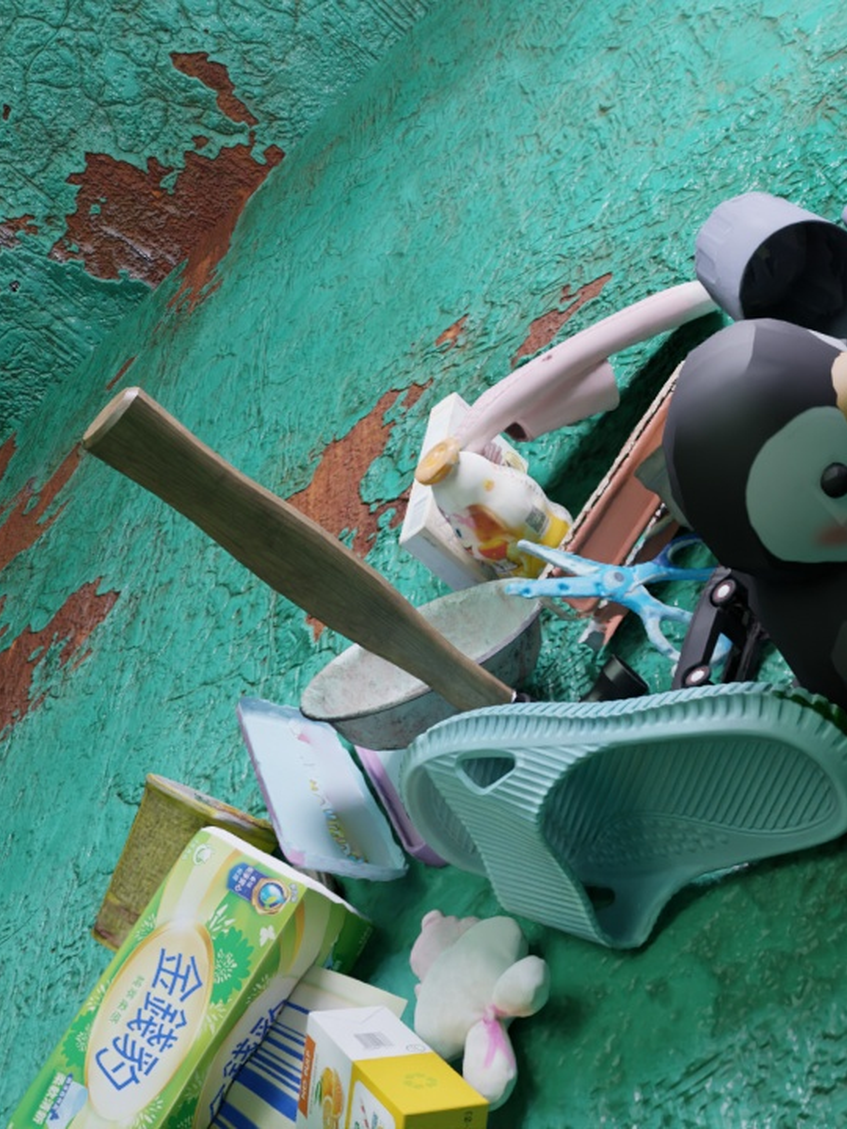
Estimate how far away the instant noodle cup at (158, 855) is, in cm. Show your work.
Opposite edges: (174, 781), (112, 949)
Physical size parallel to the image plane ≈ 11.7 cm
Size in pixels = √((174 - 112)² + (949 - 781)²) = 179 px
Focal length ≈ 1440 px
Distance from the camera = focal length × physical size / size in pixels = 1440 × 11.7 / 179 = 94.1 cm
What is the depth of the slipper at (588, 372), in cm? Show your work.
Opposite edges: (461, 448), (712, 300)
Physical size parallel to the image plane ≈ 19.8 cm
Size in pixels = √((712 - 461)² + (448 - 300)²) = 291 px
Distance from the camera = focal length × physical size / size in pixels = 1440 × 19.8 / 291 = 98.0 cm
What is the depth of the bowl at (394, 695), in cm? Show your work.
Opposite edges: (308, 718), (537, 600)
Physical size parallel to the image plane ≈ 15.1 cm
Size in pixels = √((537 - 308)² + (718 - 600)²) = 258 px
Distance from the camera = focal length × physical size / size in pixels = 1440 × 15.1 / 258 = 84.3 cm
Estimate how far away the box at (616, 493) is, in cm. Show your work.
Opposite edges: (675, 371), (587, 643)
Physical size parallel to the image plane ≈ 16.7 cm
Size in pixels = √((675 - 587)² + (643 - 371)²) = 286 px
Distance from the camera = focal length × physical size / size in pixels = 1440 × 16.7 / 286 = 84.1 cm
